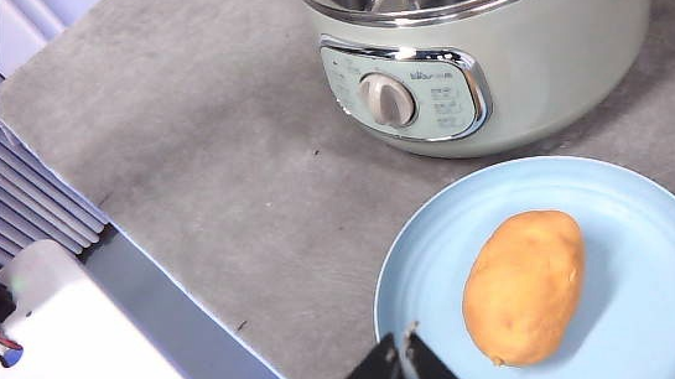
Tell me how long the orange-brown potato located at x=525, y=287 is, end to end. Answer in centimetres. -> About 9.3 centimetres.
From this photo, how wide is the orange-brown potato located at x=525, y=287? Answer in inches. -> About 2.4 inches.
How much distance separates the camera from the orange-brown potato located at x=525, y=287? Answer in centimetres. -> About 29.3 centimetres.
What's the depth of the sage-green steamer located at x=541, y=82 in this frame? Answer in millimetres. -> About 348 millimetres.
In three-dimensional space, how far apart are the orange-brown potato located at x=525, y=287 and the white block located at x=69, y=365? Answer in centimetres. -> About 35.7 centimetres.
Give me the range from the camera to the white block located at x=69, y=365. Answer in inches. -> About 17.0 inches.
